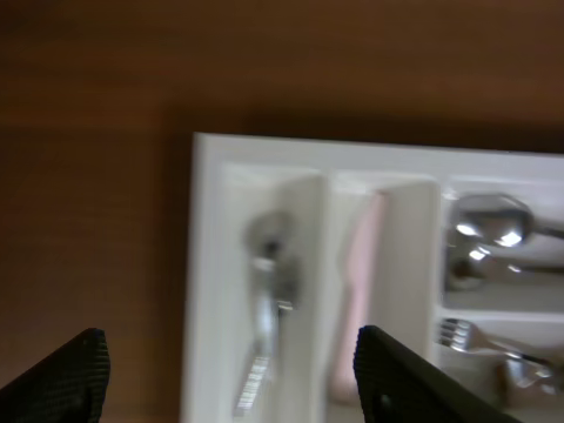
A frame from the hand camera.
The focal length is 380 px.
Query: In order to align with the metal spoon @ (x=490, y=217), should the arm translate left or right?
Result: Right
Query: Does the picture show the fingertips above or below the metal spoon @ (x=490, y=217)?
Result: Below
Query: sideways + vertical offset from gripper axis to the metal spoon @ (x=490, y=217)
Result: Right: 21.5cm, down: 7.2cm
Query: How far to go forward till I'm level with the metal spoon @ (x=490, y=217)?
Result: 21.4cm
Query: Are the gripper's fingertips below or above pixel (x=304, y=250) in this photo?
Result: Below
